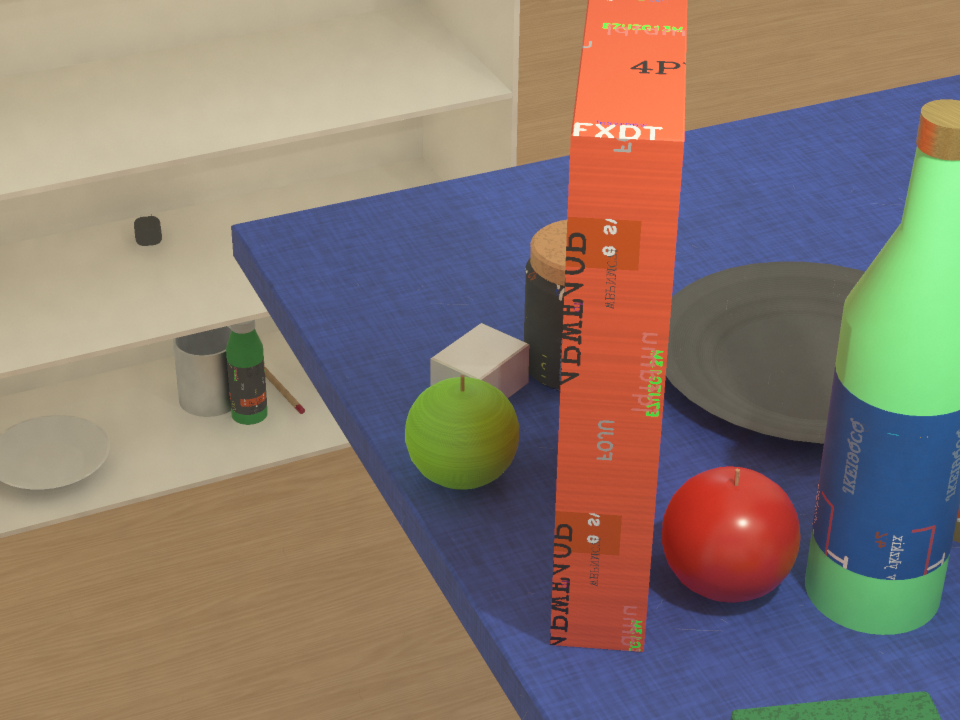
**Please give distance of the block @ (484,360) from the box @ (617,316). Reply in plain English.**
I'd say 1.0 feet.

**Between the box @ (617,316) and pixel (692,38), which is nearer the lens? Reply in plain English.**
That would be the box @ (617,316).

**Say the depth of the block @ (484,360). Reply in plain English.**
About 3.9 feet.

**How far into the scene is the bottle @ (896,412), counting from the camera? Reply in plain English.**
The depth is 3.1 feet.

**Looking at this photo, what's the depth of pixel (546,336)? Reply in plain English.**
I'd estimate 3.9 feet.

